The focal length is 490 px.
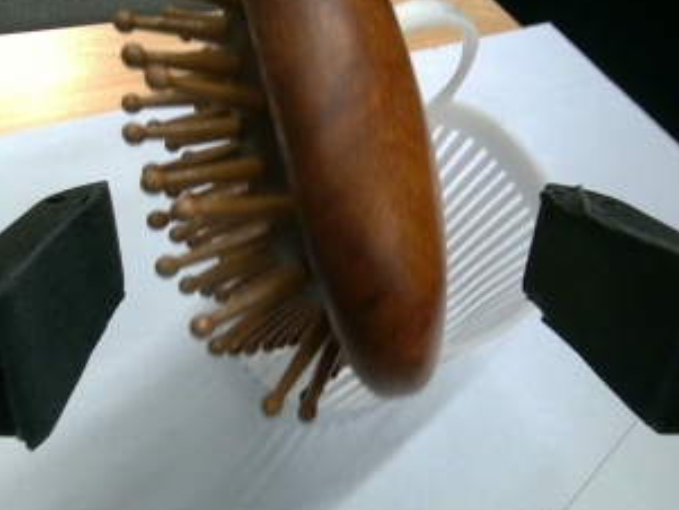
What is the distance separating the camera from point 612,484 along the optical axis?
0.266m

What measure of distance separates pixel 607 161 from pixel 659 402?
42.0 centimetres

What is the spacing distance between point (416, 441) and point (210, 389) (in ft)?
0.327

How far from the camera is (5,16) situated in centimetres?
109.3

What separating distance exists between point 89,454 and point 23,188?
130 millimetres

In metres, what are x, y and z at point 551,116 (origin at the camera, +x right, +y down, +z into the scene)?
(0.183, -0.121, 0.444)

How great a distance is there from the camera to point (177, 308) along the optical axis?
22.2 cm

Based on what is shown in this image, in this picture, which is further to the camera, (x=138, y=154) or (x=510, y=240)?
(x=138, y=154)

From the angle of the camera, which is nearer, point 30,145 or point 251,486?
point 251,486

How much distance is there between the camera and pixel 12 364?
0.203 feet

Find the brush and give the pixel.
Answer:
(346, 177)

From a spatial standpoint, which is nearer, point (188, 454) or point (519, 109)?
point (188, 454)

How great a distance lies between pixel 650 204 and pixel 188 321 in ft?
1.286

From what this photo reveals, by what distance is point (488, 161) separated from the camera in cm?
23.6

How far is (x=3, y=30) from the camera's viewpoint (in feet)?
3.511

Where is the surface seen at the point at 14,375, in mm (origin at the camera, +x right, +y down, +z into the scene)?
(-44, 16, 62)

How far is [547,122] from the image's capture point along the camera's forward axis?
43.5 centimetres

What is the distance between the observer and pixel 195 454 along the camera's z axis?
193 mm
